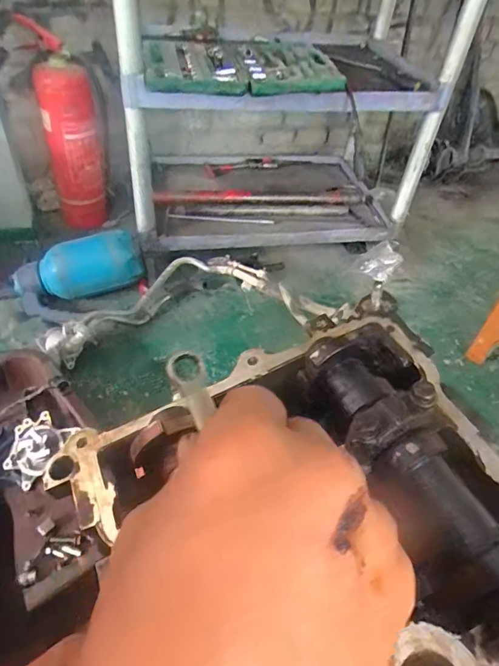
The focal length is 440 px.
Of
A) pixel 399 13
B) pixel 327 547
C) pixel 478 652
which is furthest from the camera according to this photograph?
pixel 399 13

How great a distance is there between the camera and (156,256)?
3.541 ft

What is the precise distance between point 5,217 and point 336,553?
126.4 cm

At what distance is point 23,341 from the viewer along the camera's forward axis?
91.6cm

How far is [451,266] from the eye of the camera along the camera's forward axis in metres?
1.220

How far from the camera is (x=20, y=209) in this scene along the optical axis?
1.141 meters

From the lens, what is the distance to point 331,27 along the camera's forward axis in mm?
1345

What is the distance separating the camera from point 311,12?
132.0cm

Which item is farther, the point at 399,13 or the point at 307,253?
the point at 399,13

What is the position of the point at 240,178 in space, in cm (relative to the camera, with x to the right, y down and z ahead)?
(-2.7, -47.0, 134.6)

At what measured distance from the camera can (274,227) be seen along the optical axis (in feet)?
3.735

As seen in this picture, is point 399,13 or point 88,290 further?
point 399,13

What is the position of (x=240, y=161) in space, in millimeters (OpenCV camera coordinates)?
(-27, -521, 1348)

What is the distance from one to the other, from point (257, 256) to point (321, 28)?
770 millimetres

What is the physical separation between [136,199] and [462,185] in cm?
115.6

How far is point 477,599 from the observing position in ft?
0.561

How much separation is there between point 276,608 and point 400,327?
20.5 cm

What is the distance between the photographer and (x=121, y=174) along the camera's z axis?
114.4 centimetres

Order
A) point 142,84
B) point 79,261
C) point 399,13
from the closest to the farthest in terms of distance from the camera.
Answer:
1. point 142,84
2. point 79,261
3. point 399,13

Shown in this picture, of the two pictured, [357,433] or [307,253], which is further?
[307,253]

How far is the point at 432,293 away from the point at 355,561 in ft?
3.832

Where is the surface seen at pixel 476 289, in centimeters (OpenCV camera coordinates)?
(59.7, -11.4, 116.2)

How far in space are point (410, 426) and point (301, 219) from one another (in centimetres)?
99.7
